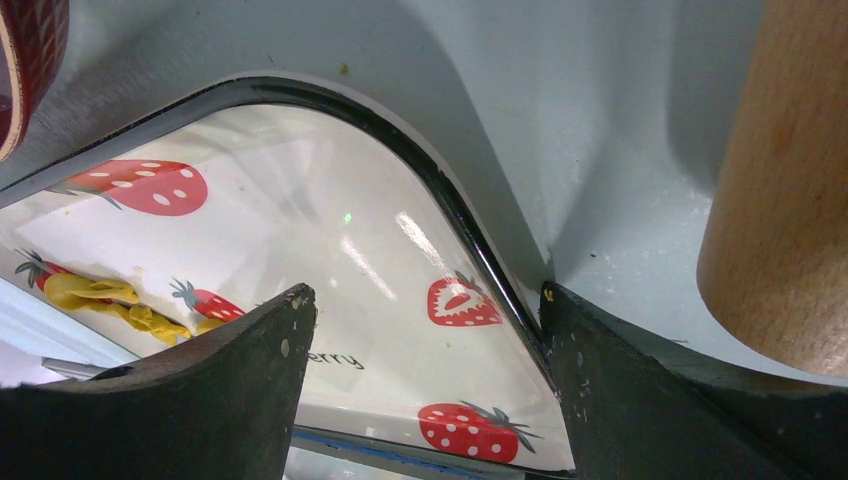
Question: Is the wooden roller @ 780,199 to your left, gripper-wise? True or false?
Answer: False

